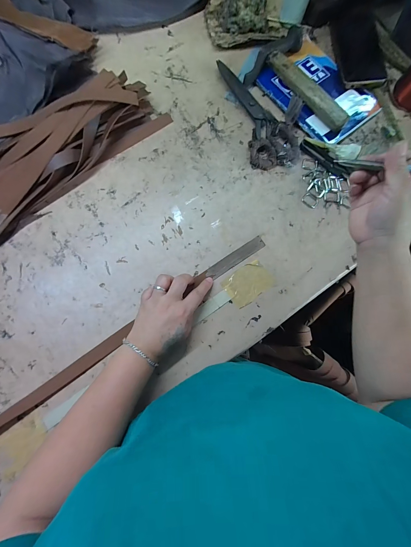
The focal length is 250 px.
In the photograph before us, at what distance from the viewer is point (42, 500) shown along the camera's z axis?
0.712 ft

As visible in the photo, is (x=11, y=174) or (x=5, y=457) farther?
(x=11, y=174)

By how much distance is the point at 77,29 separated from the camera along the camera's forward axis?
1.365 feet

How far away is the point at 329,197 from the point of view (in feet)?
1.34

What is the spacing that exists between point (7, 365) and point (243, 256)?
380 mm

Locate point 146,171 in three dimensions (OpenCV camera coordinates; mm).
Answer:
(-99, -172, 416)

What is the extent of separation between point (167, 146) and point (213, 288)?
0.846 feet

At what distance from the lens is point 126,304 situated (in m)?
0.37

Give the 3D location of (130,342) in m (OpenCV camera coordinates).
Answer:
(-0.096, 0.089, 0.317)

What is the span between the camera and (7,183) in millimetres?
380

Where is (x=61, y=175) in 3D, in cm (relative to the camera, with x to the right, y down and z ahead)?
(-23.0, -15.7, 39.5)

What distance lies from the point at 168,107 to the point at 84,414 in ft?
1.58

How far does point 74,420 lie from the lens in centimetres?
25.9

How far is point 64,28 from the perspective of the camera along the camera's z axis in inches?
16.36

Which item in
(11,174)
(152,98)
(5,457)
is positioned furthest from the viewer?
(152,98)

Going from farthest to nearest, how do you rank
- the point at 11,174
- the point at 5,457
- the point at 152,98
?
the point at 152,98
the point at 11,174
the point at 5,457

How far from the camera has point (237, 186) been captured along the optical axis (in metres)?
0.41

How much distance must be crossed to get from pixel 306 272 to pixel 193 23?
1.697 ft

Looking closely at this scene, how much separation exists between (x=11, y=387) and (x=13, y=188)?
11.61 inches

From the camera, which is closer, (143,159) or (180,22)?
(143,159)

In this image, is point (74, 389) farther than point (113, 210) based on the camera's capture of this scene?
No

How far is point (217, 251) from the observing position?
15.44 inches

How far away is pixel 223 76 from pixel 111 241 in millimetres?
355
